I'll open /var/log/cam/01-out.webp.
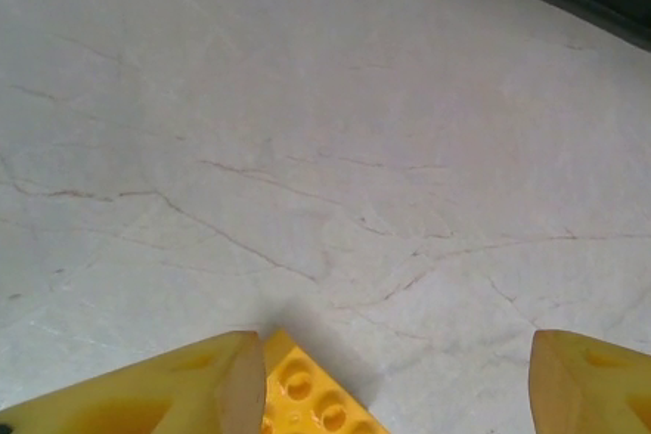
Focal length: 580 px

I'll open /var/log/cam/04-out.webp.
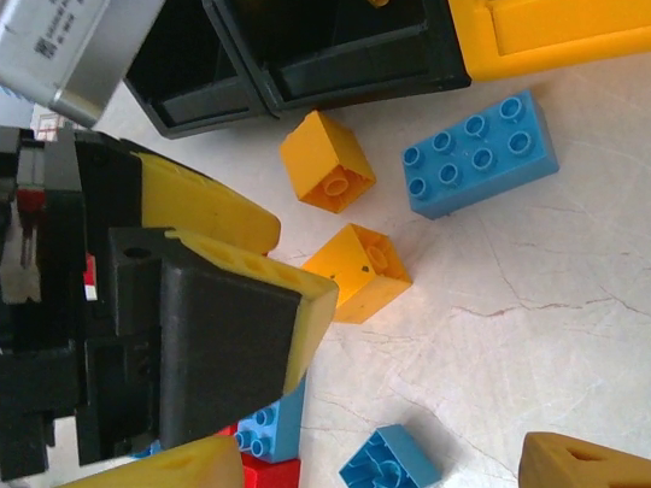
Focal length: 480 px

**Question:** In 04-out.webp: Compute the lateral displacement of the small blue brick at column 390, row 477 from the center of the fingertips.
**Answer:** 6 millimetres right.

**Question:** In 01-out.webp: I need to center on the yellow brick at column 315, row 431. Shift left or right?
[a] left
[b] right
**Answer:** a

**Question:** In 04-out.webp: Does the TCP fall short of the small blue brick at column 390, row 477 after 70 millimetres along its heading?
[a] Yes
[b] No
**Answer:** a

